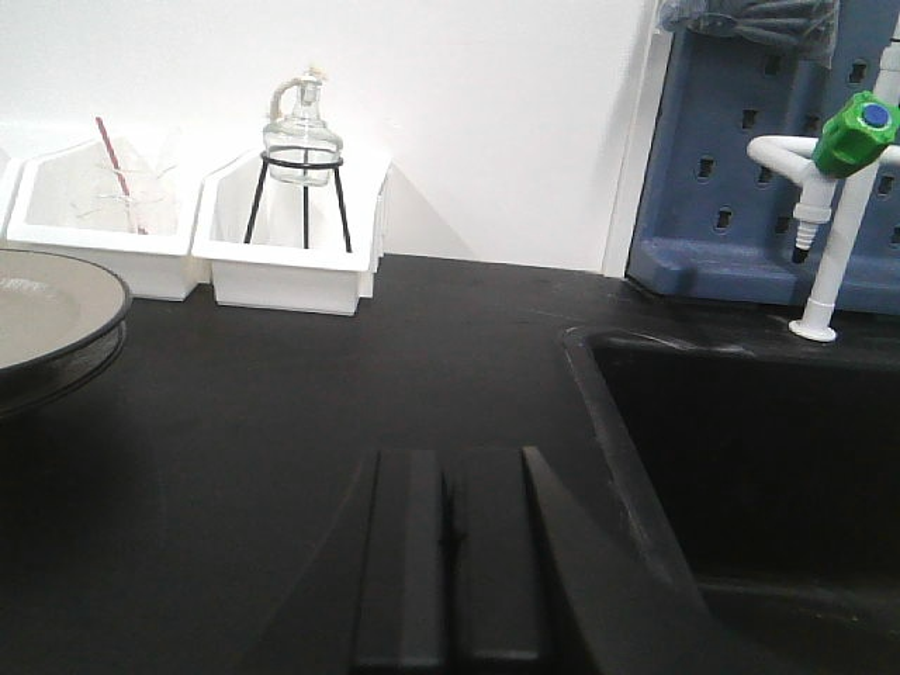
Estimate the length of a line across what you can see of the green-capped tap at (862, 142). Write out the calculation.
Physical size ≈ 4.0 cm
Endpoints: (834, 114), (878, 158)
Apparent size = sqrt((878 - 834)^2 + (158 - 114)^2) = 62 px
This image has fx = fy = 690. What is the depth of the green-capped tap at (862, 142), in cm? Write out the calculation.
Distance from the camera = focal length * physical size / apparent size = 690 * 4.0 / 62 = 44.5 cm
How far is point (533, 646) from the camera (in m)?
0.07
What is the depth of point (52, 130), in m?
0.79
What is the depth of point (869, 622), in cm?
65.7
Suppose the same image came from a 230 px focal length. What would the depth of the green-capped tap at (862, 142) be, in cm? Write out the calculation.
Distance from the camera = focal length * physical size / apparent size = 230 * 4.0 / 62 = 14.8 cm
